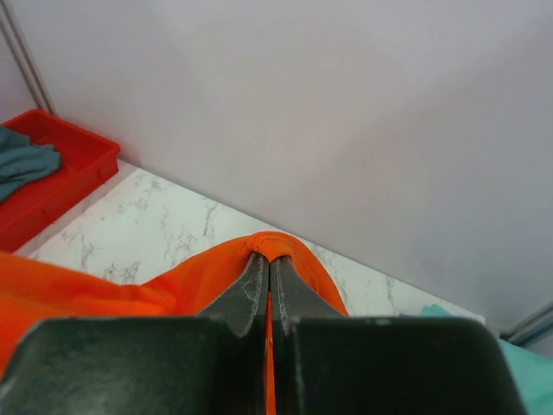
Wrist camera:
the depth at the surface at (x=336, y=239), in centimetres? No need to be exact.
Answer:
71 cm
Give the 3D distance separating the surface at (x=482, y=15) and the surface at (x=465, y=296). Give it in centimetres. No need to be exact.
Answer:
50 cm
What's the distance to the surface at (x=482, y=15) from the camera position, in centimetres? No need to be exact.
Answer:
38 cm
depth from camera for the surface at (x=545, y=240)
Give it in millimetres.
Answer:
511 mm
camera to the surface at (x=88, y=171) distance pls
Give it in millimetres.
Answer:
732 mm
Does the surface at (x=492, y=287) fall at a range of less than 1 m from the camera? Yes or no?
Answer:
Yes
